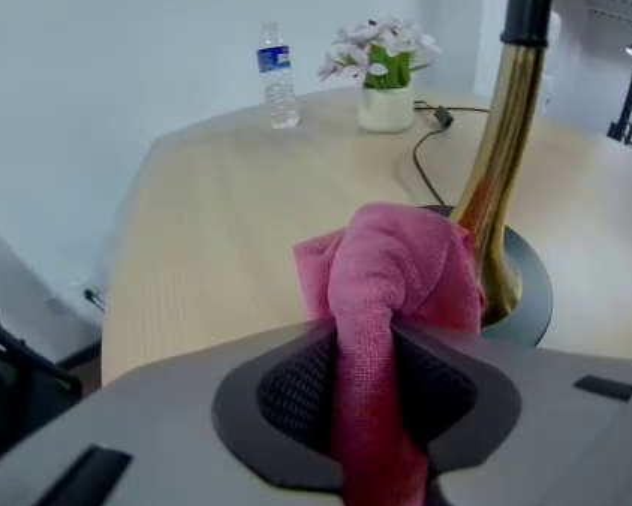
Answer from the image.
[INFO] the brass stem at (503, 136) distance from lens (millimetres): 60
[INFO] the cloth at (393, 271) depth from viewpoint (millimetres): 102
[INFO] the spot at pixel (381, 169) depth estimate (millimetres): 265
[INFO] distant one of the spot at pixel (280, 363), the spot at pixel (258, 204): spot at pixel (258, 204)
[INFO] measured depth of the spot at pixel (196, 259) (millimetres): 208
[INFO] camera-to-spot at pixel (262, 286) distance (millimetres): 179
